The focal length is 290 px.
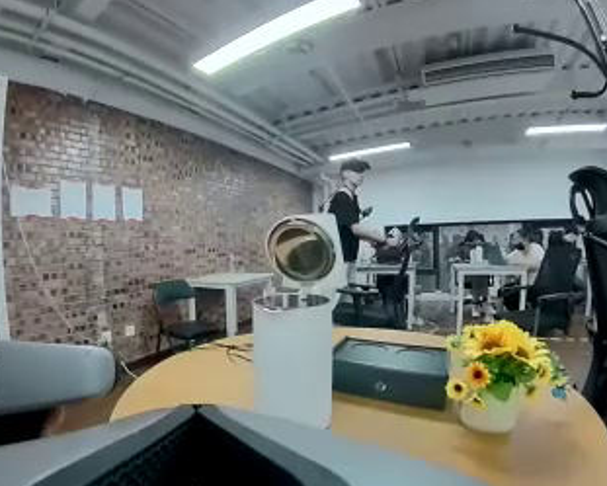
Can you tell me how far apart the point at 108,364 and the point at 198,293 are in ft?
9.600

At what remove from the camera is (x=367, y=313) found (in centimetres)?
223.9

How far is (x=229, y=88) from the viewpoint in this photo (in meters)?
2.840

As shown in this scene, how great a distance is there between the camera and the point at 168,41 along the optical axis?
2216 mm

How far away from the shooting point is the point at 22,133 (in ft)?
4.455

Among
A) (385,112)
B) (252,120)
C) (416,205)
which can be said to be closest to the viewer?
(252,120)

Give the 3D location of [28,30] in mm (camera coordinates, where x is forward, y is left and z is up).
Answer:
(1108, 1580, 1440)

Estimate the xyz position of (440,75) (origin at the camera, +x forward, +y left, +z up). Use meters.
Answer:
(2.849, -1.441, 1.643)

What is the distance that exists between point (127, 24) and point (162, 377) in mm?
2687

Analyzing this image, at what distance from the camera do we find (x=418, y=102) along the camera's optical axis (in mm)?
3535

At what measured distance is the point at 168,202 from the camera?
2655 millimetres

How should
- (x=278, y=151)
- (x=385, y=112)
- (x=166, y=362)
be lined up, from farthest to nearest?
(x=278, y=151) > (x=385, y=112) > (x=166, y=362)

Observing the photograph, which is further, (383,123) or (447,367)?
(383,123)

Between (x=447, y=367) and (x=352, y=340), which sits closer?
(x=447, y=367)

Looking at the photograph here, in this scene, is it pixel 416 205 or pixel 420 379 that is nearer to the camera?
pixel 420 379

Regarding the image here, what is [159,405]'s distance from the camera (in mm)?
488

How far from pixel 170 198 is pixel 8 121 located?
1596 mm

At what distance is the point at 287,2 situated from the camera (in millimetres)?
1995

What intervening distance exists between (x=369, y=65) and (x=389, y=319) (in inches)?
103.59

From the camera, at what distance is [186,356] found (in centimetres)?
77.5

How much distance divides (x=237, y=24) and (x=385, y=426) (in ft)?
9.177

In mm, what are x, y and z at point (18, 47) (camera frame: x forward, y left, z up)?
(1272, 1898, 1525)

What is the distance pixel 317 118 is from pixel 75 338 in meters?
3.747
